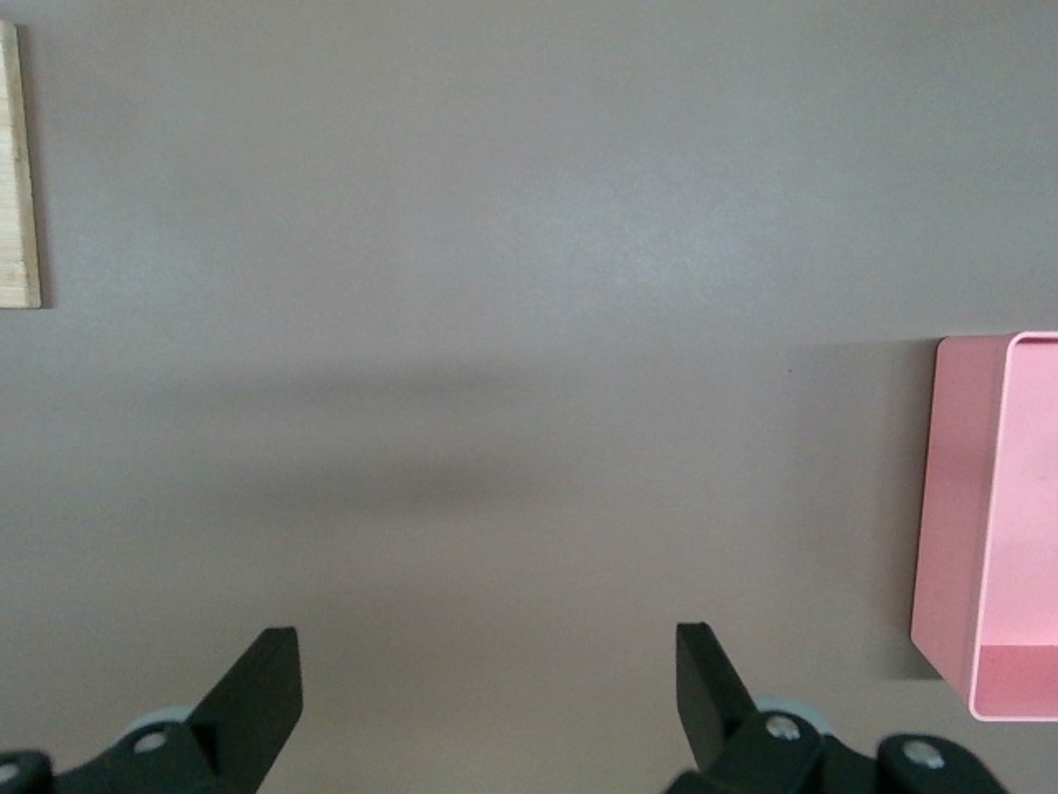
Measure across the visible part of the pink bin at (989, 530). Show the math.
Actual size ≈ 32.4 cm
Edge pixels: (984, 336), (984, 718)
Size in pixels = 718 − 336 = 382 px
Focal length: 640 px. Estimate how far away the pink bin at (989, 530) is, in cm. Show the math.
Distance = focal length × actual size ÷ size in pixels = 640 × 32.4 ÷ 382 = 54.3 cm
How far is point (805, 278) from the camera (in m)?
0.57
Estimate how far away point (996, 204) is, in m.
0.56
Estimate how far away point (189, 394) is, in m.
0.59
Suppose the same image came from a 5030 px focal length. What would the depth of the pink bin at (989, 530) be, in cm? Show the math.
Distance = focal length × actual size ÷ size in pixels = 5030 × 32.4 ÷ 382 = 426.6 cm
